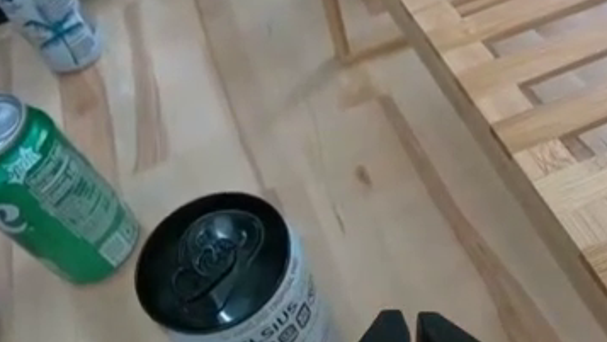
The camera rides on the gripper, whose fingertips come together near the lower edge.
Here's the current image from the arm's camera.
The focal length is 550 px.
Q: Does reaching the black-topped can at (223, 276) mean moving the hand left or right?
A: left
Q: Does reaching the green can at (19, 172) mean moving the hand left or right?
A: left
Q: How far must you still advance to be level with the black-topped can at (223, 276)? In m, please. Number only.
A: 0.073
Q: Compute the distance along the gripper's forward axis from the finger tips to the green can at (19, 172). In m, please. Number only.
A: 0.191
